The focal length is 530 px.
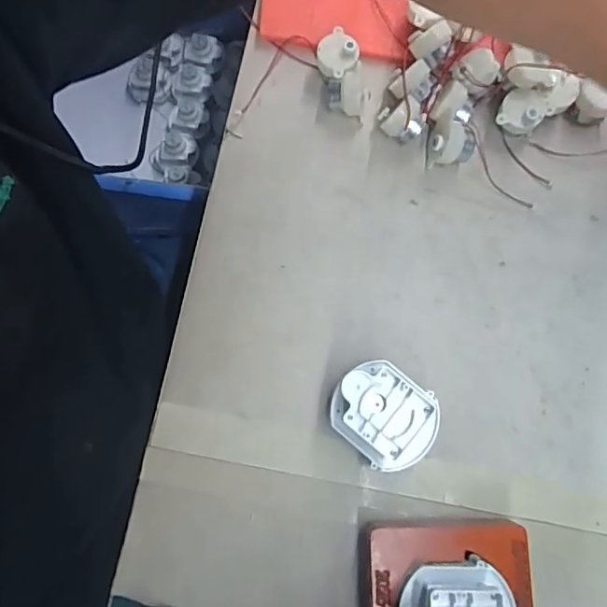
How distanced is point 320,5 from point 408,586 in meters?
0.422

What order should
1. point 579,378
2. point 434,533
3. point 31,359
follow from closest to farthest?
point 31,359 < point 434,533 < point 579,378

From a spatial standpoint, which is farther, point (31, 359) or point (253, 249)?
point (253, 249)

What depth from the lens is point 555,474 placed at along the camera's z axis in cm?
36.6

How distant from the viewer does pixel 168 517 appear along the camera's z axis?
1.166 ft

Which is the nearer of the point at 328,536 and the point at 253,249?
the point at 328,536

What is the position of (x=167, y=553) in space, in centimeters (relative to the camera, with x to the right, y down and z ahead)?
(-9.0, 16.6, 35.0)

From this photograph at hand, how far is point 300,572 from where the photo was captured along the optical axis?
0.349 metres

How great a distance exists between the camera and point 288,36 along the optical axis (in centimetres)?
42.4

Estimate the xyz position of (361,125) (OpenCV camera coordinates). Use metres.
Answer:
(0.045, -0.138, 0.411)

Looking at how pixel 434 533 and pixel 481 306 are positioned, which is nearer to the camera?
pixel 434 533

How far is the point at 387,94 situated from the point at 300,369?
22.7 centimetres

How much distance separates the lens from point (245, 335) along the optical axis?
386 millimetres

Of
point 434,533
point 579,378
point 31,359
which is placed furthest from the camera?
point 579,378

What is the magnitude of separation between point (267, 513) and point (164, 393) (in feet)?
0.355

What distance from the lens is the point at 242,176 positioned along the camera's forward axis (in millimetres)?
401

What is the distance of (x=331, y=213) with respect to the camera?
1.311ft

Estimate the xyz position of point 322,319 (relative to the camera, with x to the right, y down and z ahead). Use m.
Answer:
(0.014, 0.012, 0.389)

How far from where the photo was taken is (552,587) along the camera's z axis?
344 mm

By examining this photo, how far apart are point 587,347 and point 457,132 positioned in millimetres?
184

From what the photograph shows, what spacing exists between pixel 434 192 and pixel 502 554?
252 millimetres

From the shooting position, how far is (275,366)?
383 millimetres

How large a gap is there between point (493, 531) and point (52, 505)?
0.271 metres
